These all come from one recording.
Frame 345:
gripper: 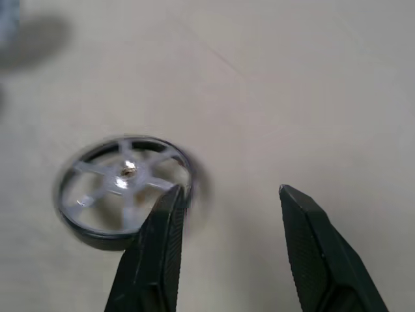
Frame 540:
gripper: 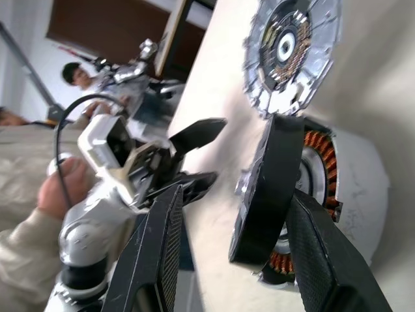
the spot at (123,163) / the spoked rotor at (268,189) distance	20.0 cm
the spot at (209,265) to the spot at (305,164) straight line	18.0 cm
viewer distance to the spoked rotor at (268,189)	8.4 cm
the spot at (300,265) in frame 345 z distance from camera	7.7 cm
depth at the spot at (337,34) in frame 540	12.3 cm
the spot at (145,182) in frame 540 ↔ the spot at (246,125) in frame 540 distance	12.8 cm
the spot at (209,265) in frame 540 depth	26.5 cm
